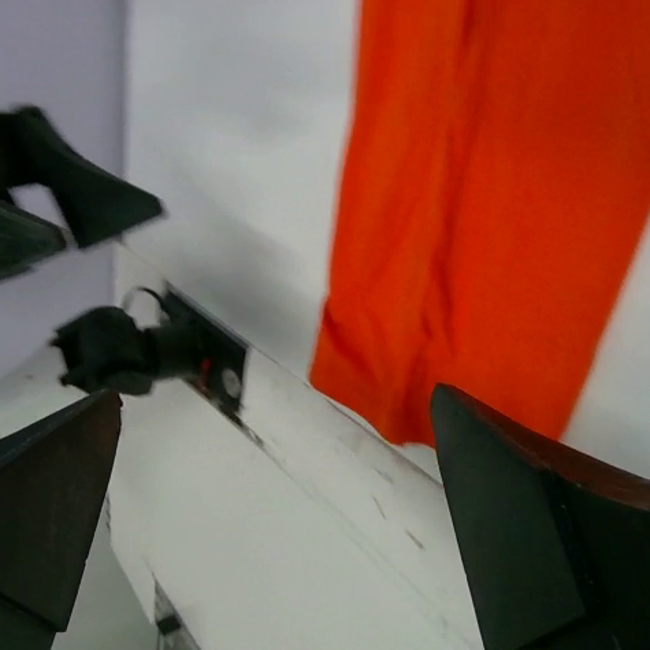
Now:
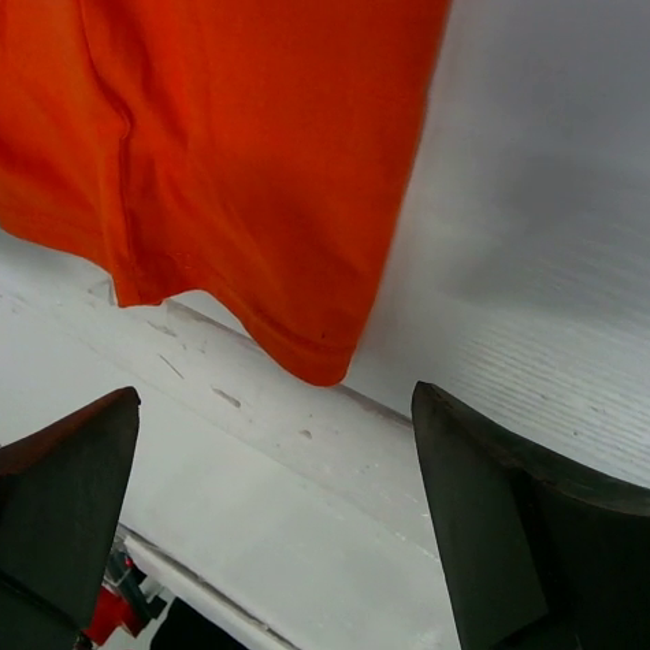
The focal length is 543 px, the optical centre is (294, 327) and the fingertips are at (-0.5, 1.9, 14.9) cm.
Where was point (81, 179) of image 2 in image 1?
[379, 366]
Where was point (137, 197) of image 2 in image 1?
[416, 382]
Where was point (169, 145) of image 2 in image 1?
[444, 357]
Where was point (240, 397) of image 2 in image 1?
[425, 541]
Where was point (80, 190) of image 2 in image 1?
[373, 373]
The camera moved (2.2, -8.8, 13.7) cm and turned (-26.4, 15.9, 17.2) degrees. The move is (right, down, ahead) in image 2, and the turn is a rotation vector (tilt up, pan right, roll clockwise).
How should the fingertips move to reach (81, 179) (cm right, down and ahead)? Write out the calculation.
Match in image 1: (379, 366)
Lens distortion: small
Corrected for the turn = (379, 366) rotated by (26.4, -15.9, -17.2) degrees = (195, 101)
Parallax in x = 195 - 81 = 114 px
Pixels from centre = 195 - 294 = -99 px
Depth = (focal length * move right - pixels from centre * move ahead) / parallax = (543 * 2.2 - (-99) * 13.7) / 114 = (1194.6 - (-1356.3)) / 114 = 2550.9 / 114 = 22.4 cm
Right of the camera = (x - centre x) * depth / focal length = (81 - 294) * 22.4 / 543 = -8.8 cm
Down from the camera = (y - centre y) * depth / focal length = (179 - 327) * 22.4 / 543 = -6.1 cm
Offset = (right, down, depth) - fingertips = (-8.8, -6.1, 22.4) - (-0.5, 1.9, 14.9) = (-8.3, -8.0, 7.5) cm
Between the fingers? no
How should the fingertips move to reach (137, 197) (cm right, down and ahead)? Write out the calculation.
Match in image 1: (416, 382)
Lens distortion: small
Corrected for the turn = (416, 382) rotated by (26.4, -15.9, -17.2) degrees = (238, 109)
Parallax in x = 238 - 137 = 101 px
Pixels from centre = 238 - 294 = -56 px
Depth = (focal length * move right - pixels from centre * move ahead) / parallax = (543 * 2.2 - (-56) * 13.7) / 101 = (1194.6 - (-767.2)) / 101 = 1961.8 / 101 = 19.4 cm
Right of the camera = (x - centre x) * depth / focal length = (137 - 294) * 19.4 / 543 = -5.6 cm
Down from the camera = (y - centre y) * depth / focal length = (197 - 327) * 19.4 / 543 = -4.6 cm
Offset = (right, down, depth) - fingertips = (-5.6, -4.6, 19.4) - (-0.5, 1.9, 14.9) = (-5.1, -6.5, 4.5) cm
Between the fingers? no
